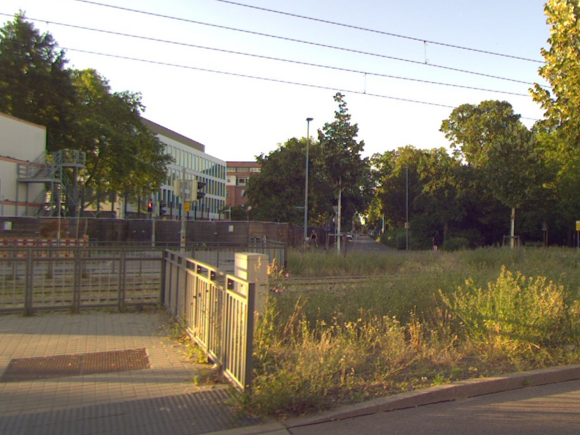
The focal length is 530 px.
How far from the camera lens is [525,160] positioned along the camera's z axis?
22.8 m

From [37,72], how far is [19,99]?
2.68 metres

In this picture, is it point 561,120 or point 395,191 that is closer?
point 561,120

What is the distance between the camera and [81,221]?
34.2 meters

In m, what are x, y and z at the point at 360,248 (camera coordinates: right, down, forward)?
(2.74, 1.14, 20.25)

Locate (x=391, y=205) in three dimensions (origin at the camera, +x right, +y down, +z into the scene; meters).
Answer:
(13.67, -1.58, 69.61)

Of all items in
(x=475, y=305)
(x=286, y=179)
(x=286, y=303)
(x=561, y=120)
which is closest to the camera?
(x=475, y=305)

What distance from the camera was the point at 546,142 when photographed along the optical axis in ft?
178

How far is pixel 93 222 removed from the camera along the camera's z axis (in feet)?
116

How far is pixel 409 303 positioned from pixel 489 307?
109 cm

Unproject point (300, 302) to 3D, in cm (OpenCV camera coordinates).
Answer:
(16, 111, 725)

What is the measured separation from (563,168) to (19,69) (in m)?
49.9

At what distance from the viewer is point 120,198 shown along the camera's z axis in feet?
272

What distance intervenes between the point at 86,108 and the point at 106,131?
4.23 metres

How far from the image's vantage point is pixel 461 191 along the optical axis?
49397 millimetres

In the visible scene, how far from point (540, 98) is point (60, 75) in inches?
1862

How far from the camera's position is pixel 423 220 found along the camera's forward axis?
178ft

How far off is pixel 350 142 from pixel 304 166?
22676 millimetres

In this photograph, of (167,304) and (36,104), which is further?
(36,104)

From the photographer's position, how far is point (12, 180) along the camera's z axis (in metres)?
39.6

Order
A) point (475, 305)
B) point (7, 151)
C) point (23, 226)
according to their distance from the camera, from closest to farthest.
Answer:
1. point (475, 305)
2. point (23, 226)
3. point (7, 151)

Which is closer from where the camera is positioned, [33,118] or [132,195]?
[33,118]

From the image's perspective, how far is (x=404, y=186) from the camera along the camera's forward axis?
56.4 m
